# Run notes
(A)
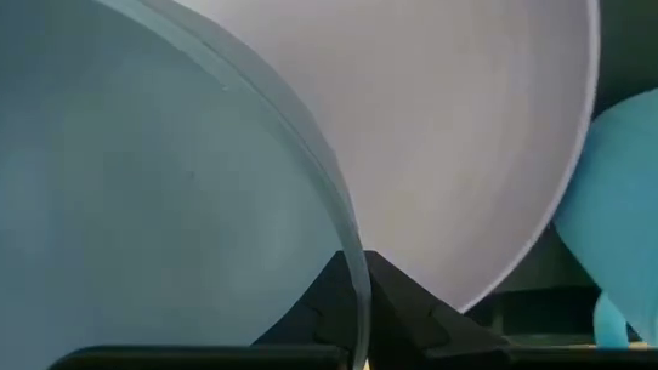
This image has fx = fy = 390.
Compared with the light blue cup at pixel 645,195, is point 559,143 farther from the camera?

yes

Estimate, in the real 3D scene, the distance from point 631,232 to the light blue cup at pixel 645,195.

The direct distance between point 631,232 and the light blue cup at pixel 645,195 works out to 12 mm.

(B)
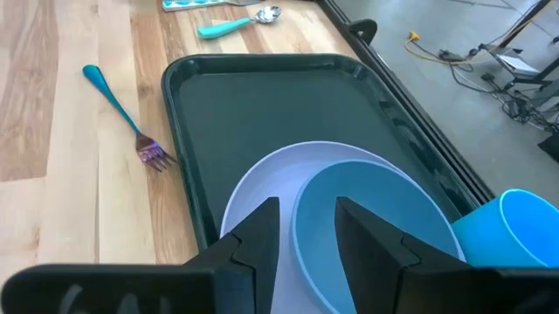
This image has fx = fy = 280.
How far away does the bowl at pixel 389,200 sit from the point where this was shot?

Looking through the camera, the bowl at pixel 389,200 is about 293 mm away.

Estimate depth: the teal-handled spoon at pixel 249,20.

The camera's distance to the teal-handled spoon at pixel 249,20 comes out to 525 mm.

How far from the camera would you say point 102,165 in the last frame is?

Point 102,165 in the last frame is at a depth of 296 mm.

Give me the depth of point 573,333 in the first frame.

The scene depth at point 573,333 in the first frame is 208 mm.

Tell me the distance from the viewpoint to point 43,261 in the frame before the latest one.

The camera is separated from point 43,261 in the frame before the latest one by 135 mm.

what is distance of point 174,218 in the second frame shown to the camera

The z-distance from the camera to point 174,218 in the second frame shown is 282 mm.

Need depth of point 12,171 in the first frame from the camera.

The picture puts point 12,171 in the first frame at a depth of 126 mm.

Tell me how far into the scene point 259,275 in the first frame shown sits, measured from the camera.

The z-distance from the camera to point 259,275 in the first frame shown is 135 mm.

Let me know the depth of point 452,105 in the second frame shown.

From the lens, point 452,105 in the second frame shown is about 2398 mm away.

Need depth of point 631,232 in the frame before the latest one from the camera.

The distance from the camera to point 631,232 in the frame before the latest one is 129 mm.

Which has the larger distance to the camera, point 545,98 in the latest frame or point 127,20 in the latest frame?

Between point 545,98 in the latest frame and point 127,20 in the latest frame, the more distant from the lens is point 545,98 in the latest frame.

